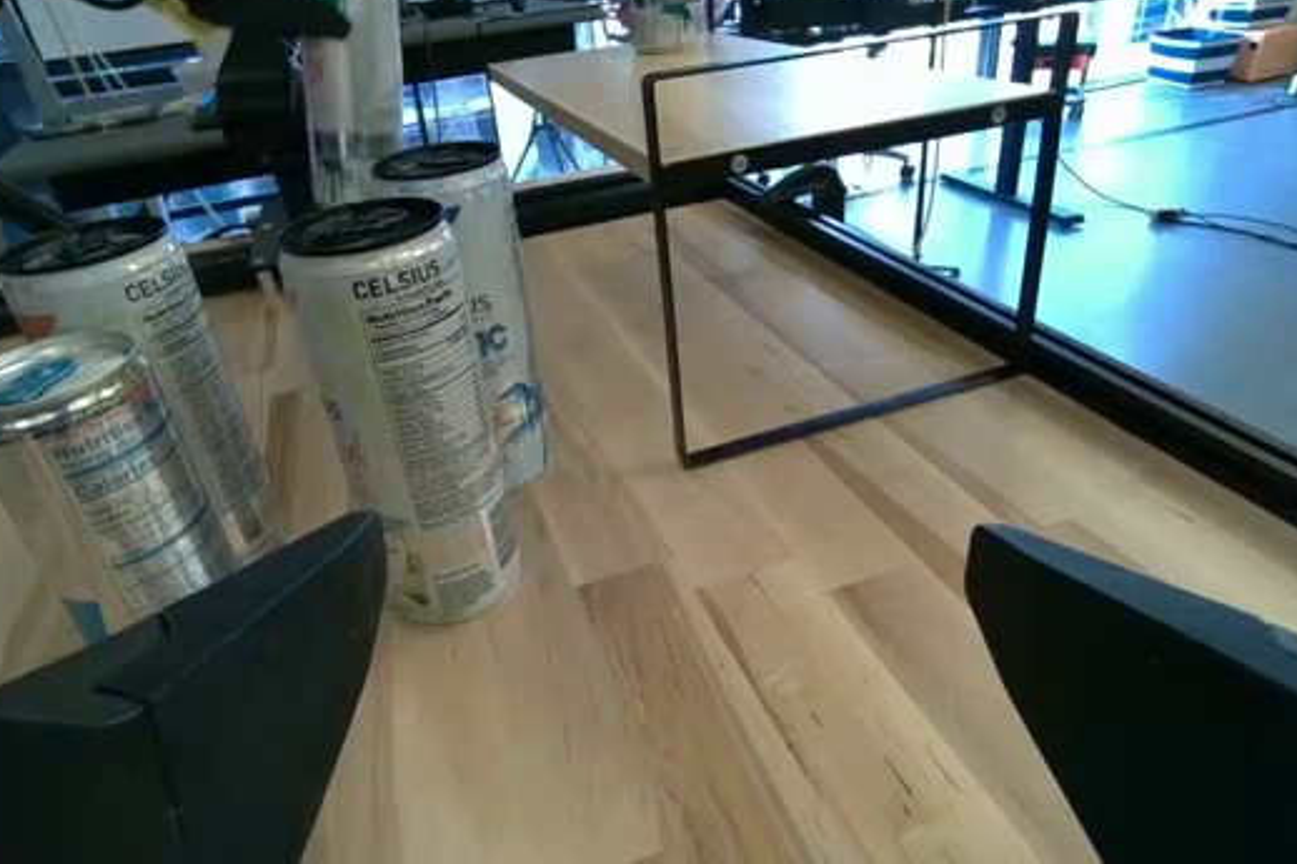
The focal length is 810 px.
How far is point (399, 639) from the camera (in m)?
0.318
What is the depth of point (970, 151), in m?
3.722
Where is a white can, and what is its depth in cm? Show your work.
Position in the image: (672, 23)
Opposite edges: (629, 7), (704, 7)
Size in the image = 704 − 629 = 75 px
True size ≈ 5.7 cm
Distance from the camera = focal length × true size / size in the image = 810 × 5.7 / 75 = 61.6 cm
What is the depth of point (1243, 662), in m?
0.070
